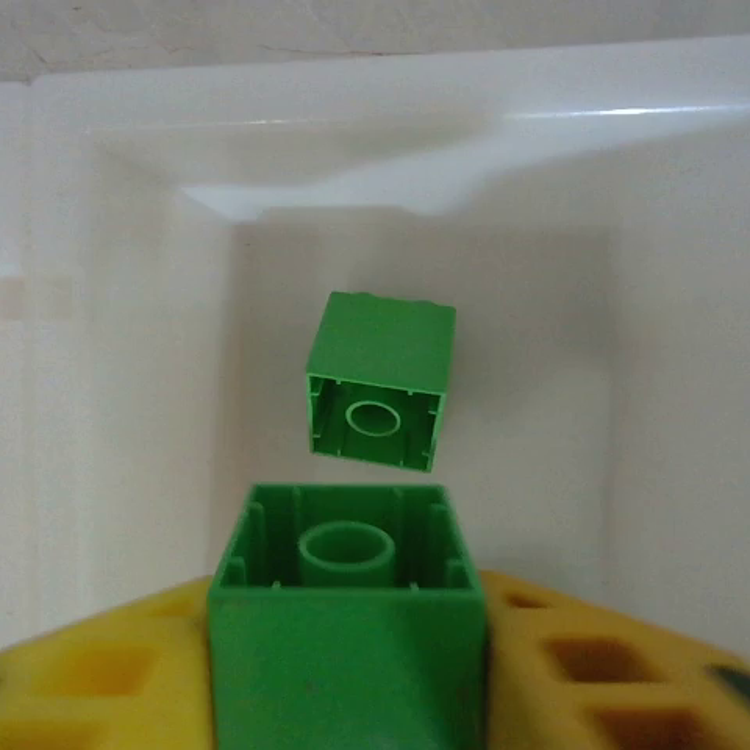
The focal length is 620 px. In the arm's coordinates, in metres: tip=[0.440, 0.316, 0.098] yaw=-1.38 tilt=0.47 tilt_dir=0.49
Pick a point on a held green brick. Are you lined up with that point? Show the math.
Held green brick: at (347, 625)
Where the gripper would land: (346, 608)
Error right in the picture ≈ 0.003 m
Error up in the picture ≈ 0.007 m (measured parallel to the ground, though from here the point appears below the landing spot)
Picture right, in the arm's axes = (cos(yaw), sin(yaw)) = (cos(-1.38), sin(-1.38)) = (0.190, -0.982)
Picture up, in the arm's axes = (-sin(yaw), cos(yaw)) = (0.982, 0.190)
Move = error right × picture right + error up × picture up = 0.003 × (0.190, -0.982) + 0.007 × (0.982, 0.190) = (0.007, -0.002) m
Goal = tip + move = (0.440, 0.316) + (0.007, -0.002) = (0.447, 0.314) m
Distance to move = √(0.007² + (-0.002)²) = 0.007 m
Lined up (within 0.02 m)? 0.007 < 0.02, so yes
